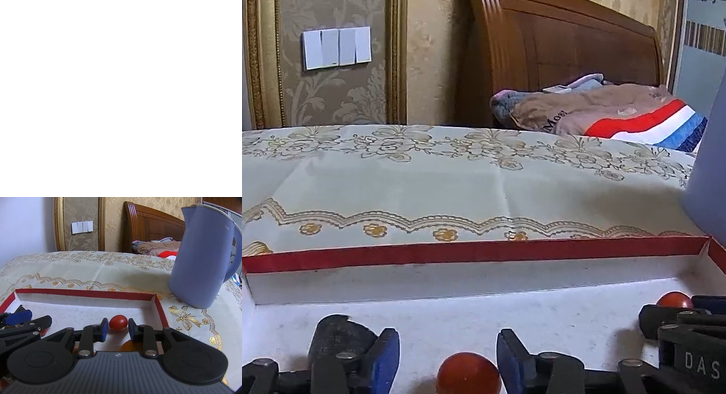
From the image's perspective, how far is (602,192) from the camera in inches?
15.00

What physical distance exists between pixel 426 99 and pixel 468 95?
0.448 feet

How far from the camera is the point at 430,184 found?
0.357 m

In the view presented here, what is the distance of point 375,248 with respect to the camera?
0.648 ft

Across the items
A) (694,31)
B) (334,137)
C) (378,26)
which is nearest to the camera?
(334,137)

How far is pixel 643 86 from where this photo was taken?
5.588 ft

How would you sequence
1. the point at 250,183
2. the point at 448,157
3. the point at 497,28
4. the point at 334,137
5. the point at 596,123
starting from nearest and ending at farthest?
1. the point at 250,183
2. the point at 448,157
3. the point at 334,137
4. the point at 596,123
5. the point at 497,28

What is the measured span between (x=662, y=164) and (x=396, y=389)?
0.472m

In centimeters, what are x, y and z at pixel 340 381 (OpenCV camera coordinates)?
(-3.3, 4.2, 7.6)

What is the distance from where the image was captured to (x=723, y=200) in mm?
316

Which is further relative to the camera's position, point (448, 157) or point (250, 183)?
point (448, 157)

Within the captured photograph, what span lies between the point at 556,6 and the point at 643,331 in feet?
4.632

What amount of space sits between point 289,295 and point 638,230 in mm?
281

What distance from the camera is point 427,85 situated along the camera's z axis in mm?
1084

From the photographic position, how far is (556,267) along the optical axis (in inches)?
8.89

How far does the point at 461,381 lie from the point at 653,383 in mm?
86

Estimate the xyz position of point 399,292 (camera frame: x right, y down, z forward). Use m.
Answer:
(-0.048, 0.054, 0.207)

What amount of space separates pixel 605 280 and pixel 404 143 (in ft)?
0.999

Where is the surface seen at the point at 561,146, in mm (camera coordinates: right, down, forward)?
(105, -69, 506)

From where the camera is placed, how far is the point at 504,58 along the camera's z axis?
1118 mm

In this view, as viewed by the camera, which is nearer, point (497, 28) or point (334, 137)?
point (334, 137)

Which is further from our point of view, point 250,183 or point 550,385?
point 250,183

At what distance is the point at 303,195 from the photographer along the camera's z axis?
31.7 cm
